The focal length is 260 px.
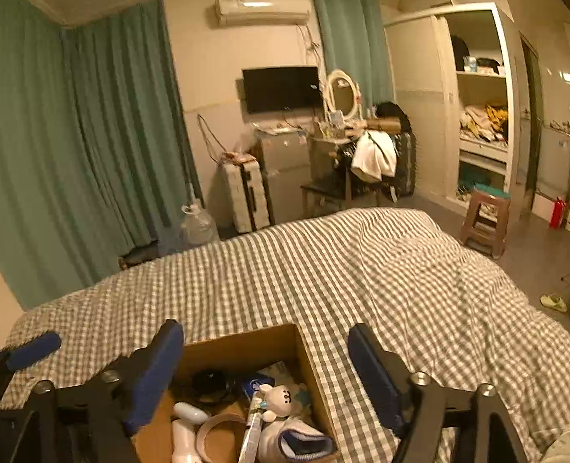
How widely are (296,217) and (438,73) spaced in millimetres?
2062

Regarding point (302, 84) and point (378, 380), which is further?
point (302, 84)

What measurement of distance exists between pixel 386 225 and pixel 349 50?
7.826ft

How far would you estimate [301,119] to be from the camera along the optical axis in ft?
7.73

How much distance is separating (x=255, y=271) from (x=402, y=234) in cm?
47.0

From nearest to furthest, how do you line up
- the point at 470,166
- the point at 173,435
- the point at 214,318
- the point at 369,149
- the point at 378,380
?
the point at 378,380 → the point at 173,435 → the point at 214,318 → the point at 369,149 → the point at 470,166

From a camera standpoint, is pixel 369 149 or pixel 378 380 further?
pixel 369 149

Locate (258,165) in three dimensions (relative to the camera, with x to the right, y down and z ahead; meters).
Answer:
(-0.205, -0.518, 1.984)

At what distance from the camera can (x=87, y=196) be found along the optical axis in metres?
1.65

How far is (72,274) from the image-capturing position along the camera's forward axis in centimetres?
115.8

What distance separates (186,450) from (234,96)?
7.924 feet

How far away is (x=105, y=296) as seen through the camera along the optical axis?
0.56 m

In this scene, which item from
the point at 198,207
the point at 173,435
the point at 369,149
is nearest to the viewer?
the point at 173,435

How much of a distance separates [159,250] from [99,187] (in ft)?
2.69

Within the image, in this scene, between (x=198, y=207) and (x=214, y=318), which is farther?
(x=198, y=207)

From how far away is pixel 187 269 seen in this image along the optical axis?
24.79 inches

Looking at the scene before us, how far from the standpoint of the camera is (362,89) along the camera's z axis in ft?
7.88

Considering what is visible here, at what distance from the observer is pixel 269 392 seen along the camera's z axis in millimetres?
288

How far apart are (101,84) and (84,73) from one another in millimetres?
218

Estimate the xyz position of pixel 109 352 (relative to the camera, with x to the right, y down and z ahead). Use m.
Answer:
(-0.373, 0.252, 0.416)

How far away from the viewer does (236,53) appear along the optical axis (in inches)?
76.25

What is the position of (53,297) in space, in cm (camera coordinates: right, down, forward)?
(-118.4, 30.8, 90.9)

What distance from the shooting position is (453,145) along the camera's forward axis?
2085 mm
